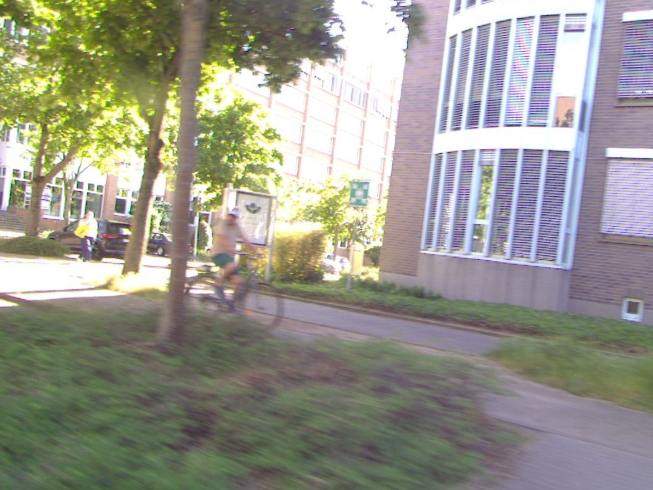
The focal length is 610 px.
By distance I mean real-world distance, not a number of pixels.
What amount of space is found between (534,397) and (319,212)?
2845 centimetres

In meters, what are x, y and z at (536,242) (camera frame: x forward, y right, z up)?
(15.96, 5.65, 0.07)

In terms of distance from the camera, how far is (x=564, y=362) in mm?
7427

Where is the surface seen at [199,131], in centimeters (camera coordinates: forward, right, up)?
(568, -109, 95)

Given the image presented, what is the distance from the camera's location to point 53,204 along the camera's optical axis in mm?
52660

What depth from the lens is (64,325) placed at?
570 cm

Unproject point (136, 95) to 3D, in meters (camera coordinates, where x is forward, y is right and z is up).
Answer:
(13.73, -3.90, 2.99)

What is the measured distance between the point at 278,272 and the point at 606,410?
12.4 metres

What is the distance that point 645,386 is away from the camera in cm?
661

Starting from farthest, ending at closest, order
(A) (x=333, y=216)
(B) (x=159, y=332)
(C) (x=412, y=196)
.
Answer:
(A) (x=333, y=216)
(C) (x=412, y=196)
(B) (x=159, y=332)

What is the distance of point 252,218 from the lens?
16.7 m

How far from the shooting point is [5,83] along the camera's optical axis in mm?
20843

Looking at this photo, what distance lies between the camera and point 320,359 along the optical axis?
5.17 meters

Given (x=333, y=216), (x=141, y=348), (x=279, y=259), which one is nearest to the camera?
(x=141, y=348)

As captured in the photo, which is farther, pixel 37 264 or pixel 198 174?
pixel 37 264

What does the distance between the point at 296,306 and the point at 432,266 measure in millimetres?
6509

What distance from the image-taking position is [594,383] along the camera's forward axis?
6932 mm

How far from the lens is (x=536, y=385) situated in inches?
277

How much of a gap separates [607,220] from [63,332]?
14.1m

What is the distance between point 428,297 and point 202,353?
32.9 ft

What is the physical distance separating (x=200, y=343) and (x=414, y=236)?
45.9 feet

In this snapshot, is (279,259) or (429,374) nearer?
(429,374)

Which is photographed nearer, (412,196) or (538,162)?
(538,162)
